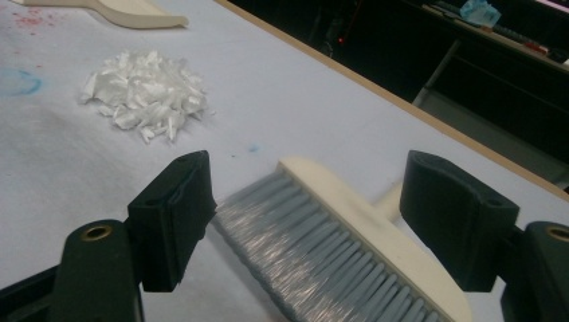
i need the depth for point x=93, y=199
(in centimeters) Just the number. 18.0
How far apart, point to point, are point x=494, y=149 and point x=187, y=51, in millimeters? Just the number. 1612
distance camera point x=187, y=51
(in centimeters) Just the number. 37.0
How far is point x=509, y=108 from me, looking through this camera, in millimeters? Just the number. 1349
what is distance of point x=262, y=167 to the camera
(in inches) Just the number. 9.8
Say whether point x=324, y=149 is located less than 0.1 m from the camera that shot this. No.
